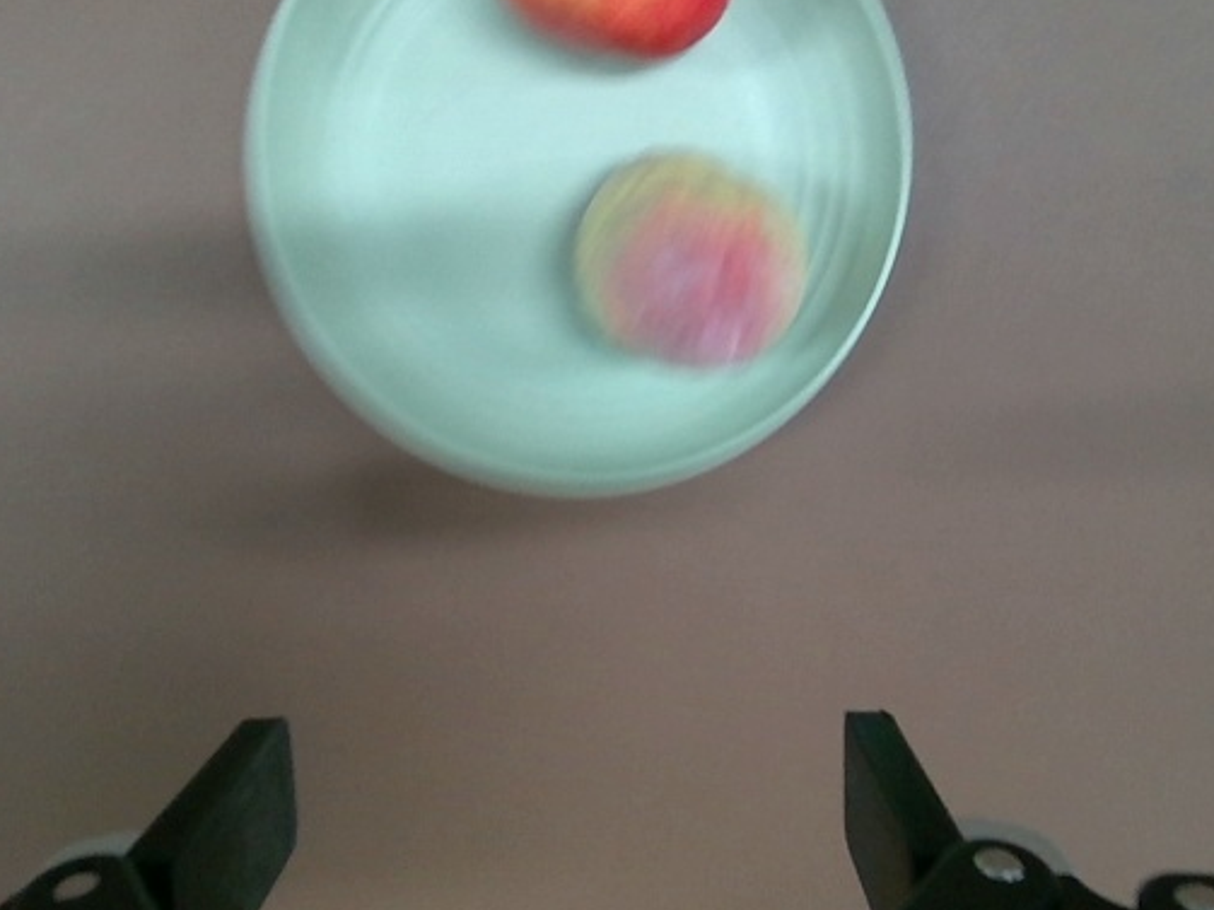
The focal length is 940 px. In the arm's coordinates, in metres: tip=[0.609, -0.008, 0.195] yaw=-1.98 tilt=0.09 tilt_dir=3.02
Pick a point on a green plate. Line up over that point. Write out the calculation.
Green plate: at (428, 150)
Where the gripper would land: (583, 444)
Gap right in the image ≈ -0.055 m
Gap up in the image ≈ 0.108 m
Image right, in the arm's axes = (cos(yaw), sin(yaw)) = (cos(-1.98), sin(-1.98)) = (-0.398, -0.917)
Image up, in the arm's axes = (-sin(yaw), cos(yaw)) = (0.917, -0.398)
Move = gap right × image right + gap up × image up = -0.055 × (-0.398, -0.917) + 0.108 × (0.917, -0.398) = (0.121, 0.007) m
Goal = tip + move = (0.609, -0.008) + (0.121, 0.007) = (0.730, -0.001) m
Length of the move = √(0.121² + 0.007²) = 0.121 m
Lined up before moving (within 0.02 m)? 0.121 ≥ 0.02, so no
